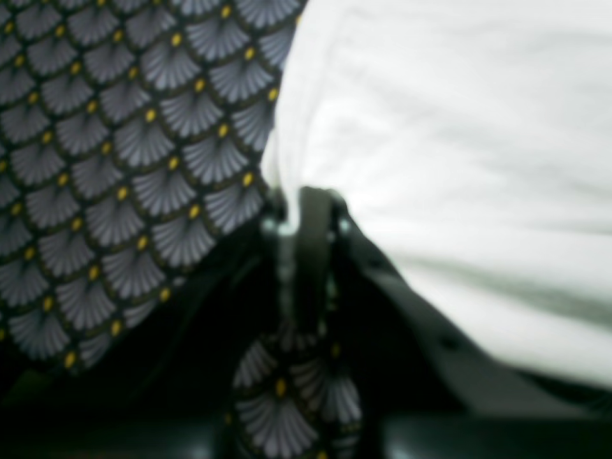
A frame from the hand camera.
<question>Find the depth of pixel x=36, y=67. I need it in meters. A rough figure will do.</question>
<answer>0.19</answer>
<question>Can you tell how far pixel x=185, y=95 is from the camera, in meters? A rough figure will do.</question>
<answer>0.17</answer>
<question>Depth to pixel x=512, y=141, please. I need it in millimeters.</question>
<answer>128</answer>
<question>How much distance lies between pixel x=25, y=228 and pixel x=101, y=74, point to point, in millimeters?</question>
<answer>90</answer>
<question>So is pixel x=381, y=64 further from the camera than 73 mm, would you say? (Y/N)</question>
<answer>Y</answer>
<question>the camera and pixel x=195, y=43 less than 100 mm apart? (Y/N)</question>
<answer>N</answer>
